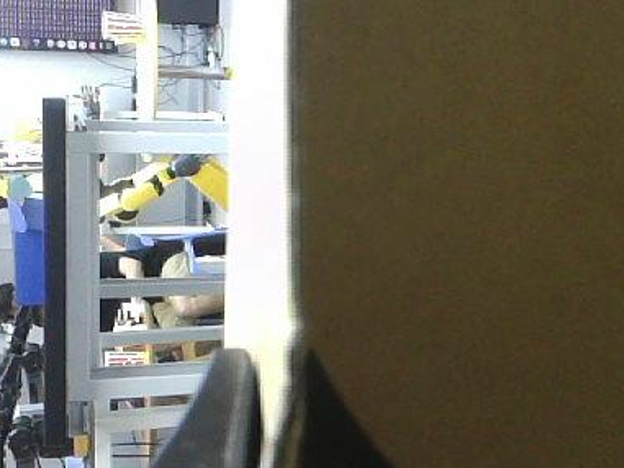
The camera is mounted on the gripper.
How far is the spot at 194,2 from the spot at 354,459? (in metres)
Answer:
roughly 5.04 meters
How much distance separates the camera from the spot at 63,275? (in metres)
Answer:
roughly 1.75 meters
Please tell me the depth of the spot at 64,262 as seen from the camera. (in metres)
Answer:
roughly 1.75 meters
From the camera's point of view, is the spot at 354,459 or the spot at 49,164 farther away?
Answer:
the spot at 49,164
How far from the camera would you say the spot at 76,295 is? (in metres)
Answer:
roughly 1.80 meters
